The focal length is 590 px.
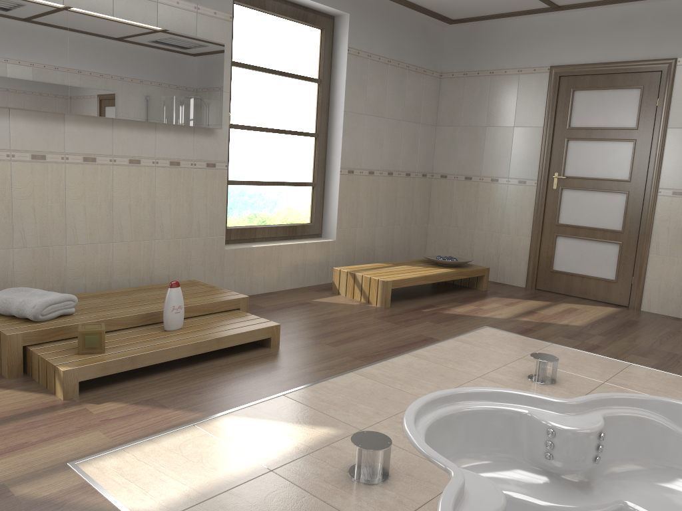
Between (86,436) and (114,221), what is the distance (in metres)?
1.88

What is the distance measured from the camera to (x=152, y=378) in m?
2.92

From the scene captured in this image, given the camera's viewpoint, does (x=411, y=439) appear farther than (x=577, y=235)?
No

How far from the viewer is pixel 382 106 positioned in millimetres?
5708

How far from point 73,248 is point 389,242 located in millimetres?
3254

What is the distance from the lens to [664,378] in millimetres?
3402

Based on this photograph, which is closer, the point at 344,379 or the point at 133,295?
the point at 344,379

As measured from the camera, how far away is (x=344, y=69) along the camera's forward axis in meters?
5.27

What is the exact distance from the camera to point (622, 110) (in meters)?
5.19

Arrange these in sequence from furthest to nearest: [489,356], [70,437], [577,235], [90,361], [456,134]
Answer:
[456,134], [577,235], [489,356], [90,361], [70,437]

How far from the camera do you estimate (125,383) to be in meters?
2.84

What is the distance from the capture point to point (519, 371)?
3.37m

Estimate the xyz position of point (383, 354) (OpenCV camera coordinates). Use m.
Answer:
(0.25, 0.59, 3.53)

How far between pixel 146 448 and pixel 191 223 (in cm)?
231

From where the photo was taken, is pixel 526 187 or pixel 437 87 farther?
pixel 437 87

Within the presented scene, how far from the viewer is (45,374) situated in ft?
8.93

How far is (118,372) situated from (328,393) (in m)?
1.00

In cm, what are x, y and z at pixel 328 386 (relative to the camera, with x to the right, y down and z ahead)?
(-6, 66, 296)

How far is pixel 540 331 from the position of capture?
4265 mm

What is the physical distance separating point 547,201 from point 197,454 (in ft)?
14.7

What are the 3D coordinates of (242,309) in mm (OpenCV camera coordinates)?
(-639, 351, 3816)

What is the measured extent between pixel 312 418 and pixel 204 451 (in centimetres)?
52

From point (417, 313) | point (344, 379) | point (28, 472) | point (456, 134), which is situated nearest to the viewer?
point (28, 472)
